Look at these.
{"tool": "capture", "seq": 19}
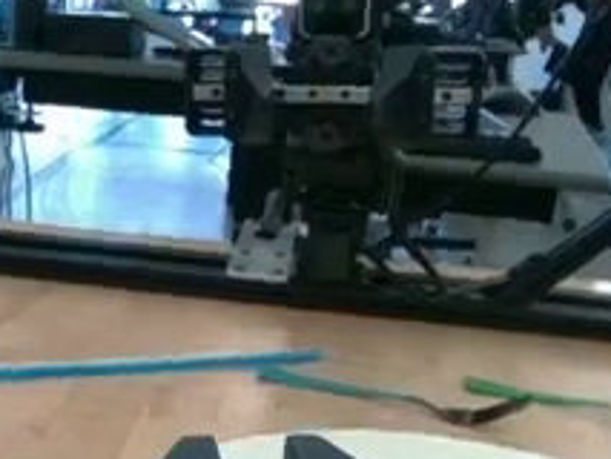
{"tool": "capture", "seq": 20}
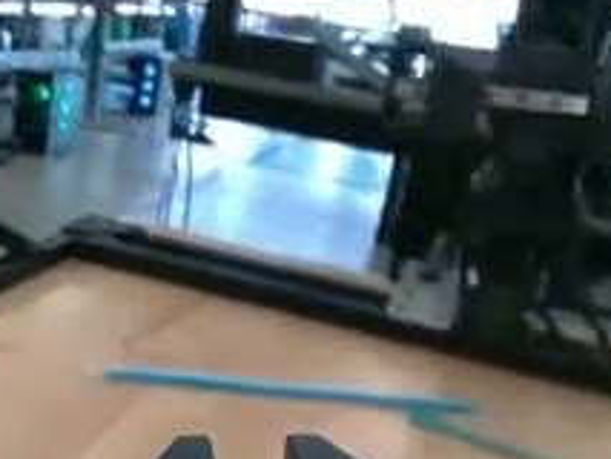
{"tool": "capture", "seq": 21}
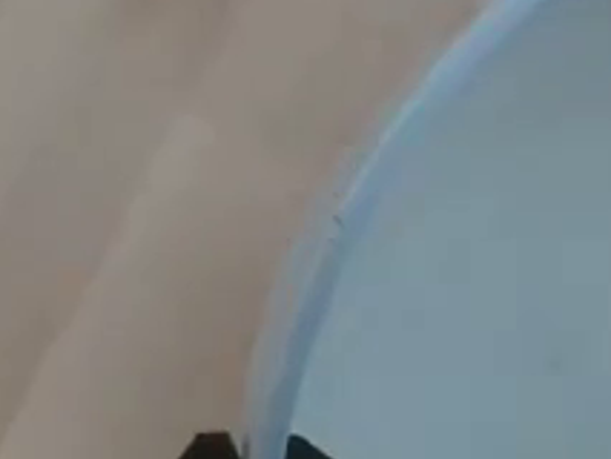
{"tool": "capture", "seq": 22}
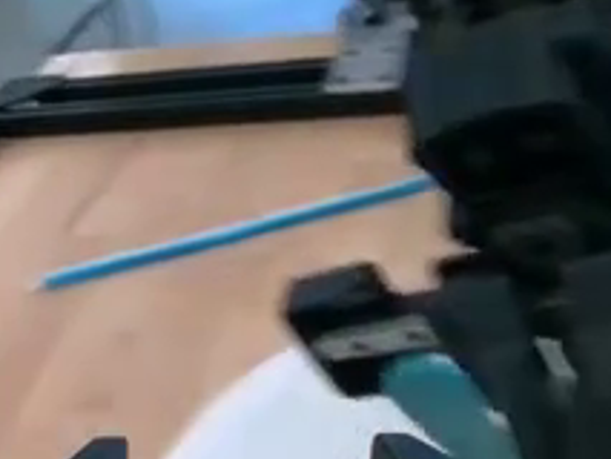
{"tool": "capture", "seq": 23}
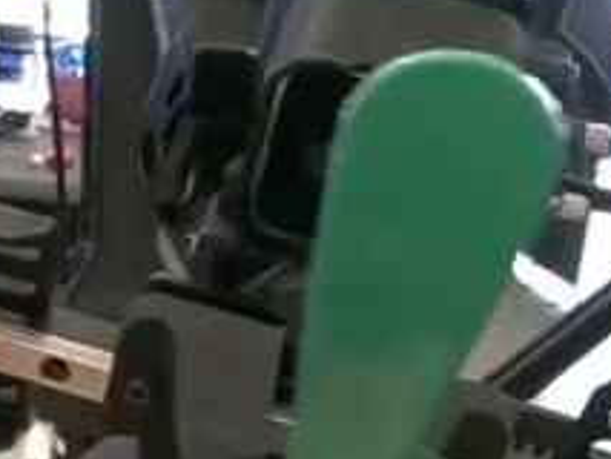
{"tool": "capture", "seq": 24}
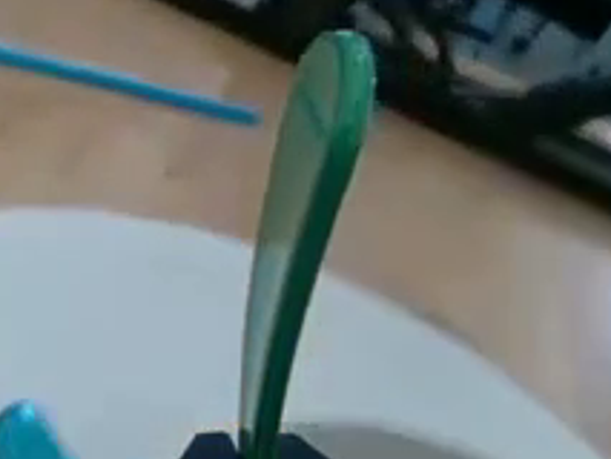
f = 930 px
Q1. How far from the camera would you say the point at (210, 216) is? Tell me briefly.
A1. I'd say 15.9 inches.

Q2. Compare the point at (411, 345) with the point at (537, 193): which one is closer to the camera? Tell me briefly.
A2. Going with the point at (411, 345).

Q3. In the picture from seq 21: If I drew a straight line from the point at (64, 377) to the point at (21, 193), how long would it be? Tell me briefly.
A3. About 1.6 inches apart.

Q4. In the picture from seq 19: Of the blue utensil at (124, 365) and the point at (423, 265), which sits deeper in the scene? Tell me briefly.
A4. Probably the point at (423, 265).

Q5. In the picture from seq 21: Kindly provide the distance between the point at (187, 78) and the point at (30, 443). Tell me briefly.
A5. I get 3.4 inches.

